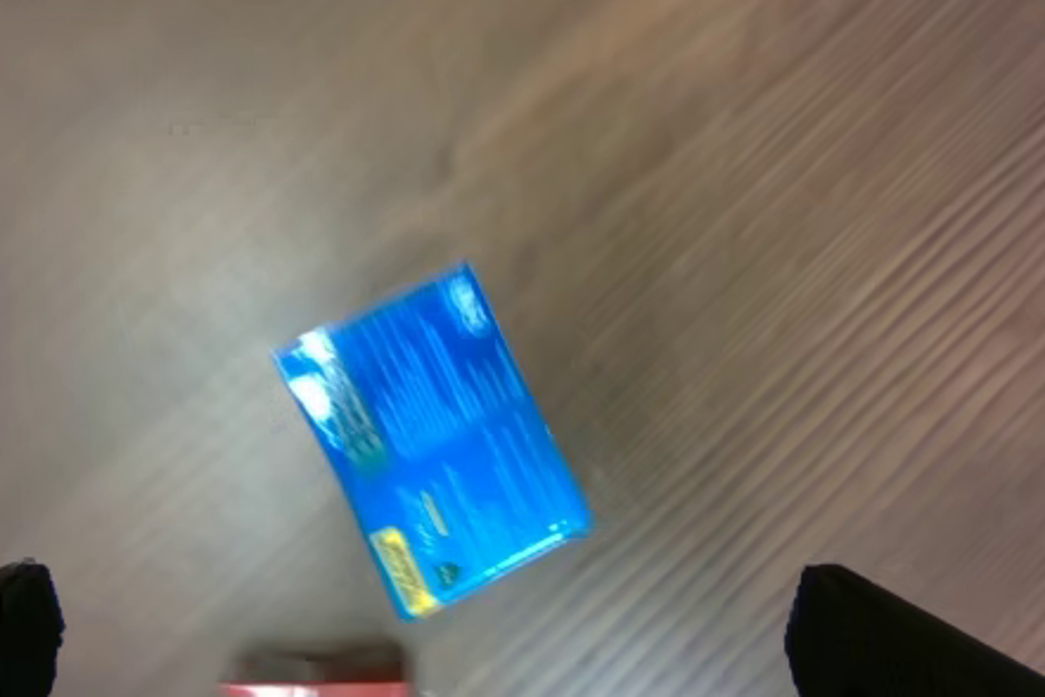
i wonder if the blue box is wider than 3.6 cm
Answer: Yes.
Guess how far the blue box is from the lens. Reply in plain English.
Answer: The blue box is at a depth of 29 cm.
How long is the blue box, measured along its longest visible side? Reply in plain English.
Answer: The actual length of the blue box is close to 11 cm.
